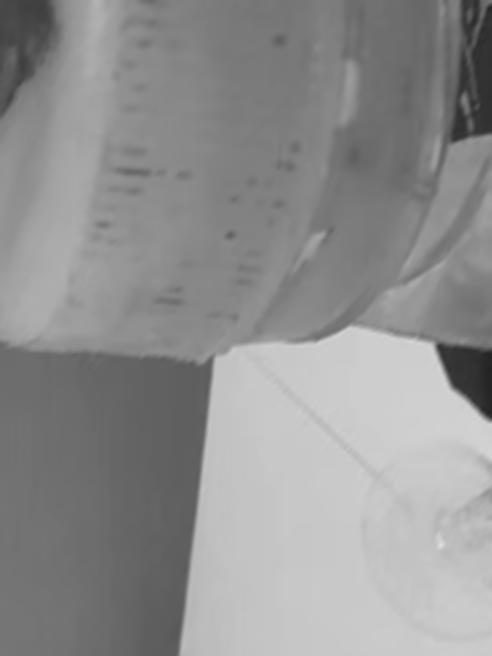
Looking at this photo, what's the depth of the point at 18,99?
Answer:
6.2 centimeters
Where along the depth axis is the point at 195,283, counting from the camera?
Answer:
5.8 centimeters
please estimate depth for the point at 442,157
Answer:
5.8 centimeters
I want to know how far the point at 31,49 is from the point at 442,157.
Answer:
2.5 centimeters
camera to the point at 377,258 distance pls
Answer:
6.0 centimeters
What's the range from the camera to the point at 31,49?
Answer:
5.9 centimeters
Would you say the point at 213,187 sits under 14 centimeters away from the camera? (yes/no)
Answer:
yes
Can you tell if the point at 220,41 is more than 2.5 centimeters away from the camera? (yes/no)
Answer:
yes
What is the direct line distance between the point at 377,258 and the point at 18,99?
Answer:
2.4 centimeters
